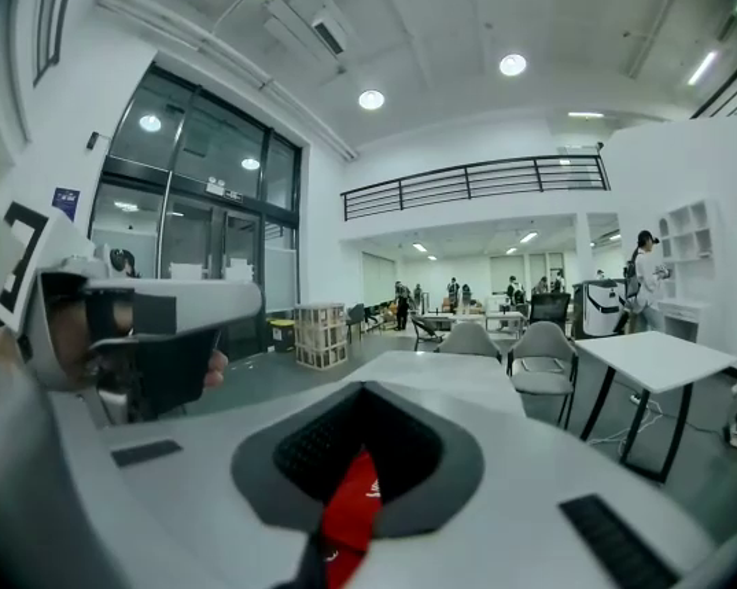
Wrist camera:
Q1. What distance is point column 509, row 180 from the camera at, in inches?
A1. That's 130.8 in.

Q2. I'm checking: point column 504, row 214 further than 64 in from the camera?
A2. yep

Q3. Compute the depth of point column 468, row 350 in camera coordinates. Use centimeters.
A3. Estimated at 147.2 cm.

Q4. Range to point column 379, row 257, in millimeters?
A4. Around 6296 mm.

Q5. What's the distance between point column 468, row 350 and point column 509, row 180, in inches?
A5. 151.2 in or so.

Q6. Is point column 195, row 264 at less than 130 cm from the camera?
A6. nope

